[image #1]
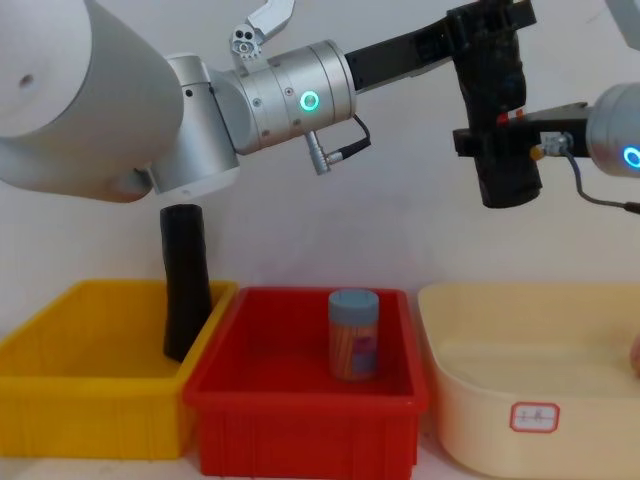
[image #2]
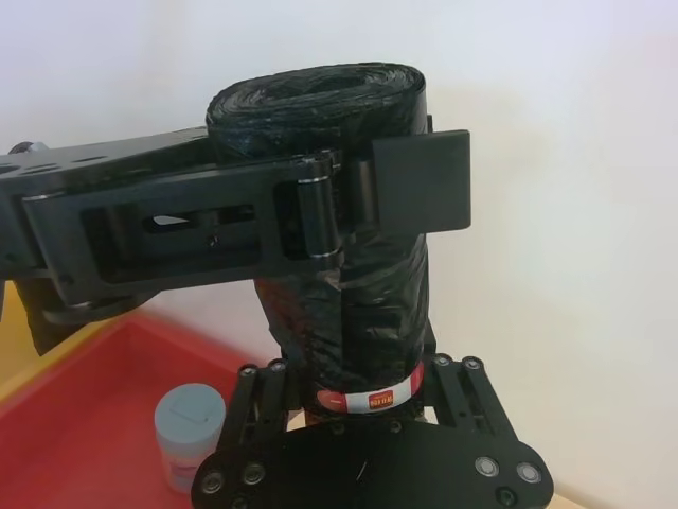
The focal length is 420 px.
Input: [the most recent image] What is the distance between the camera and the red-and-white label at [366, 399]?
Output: 13.3 cm.
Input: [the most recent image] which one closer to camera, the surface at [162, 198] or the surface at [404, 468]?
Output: The surface at [162, 198].
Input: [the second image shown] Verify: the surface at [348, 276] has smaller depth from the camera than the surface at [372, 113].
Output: No.
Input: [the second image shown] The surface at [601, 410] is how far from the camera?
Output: 27.9 cm.
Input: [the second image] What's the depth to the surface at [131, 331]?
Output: 38.8 cm.
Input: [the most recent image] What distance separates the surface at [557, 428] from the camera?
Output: 30.0 cm.
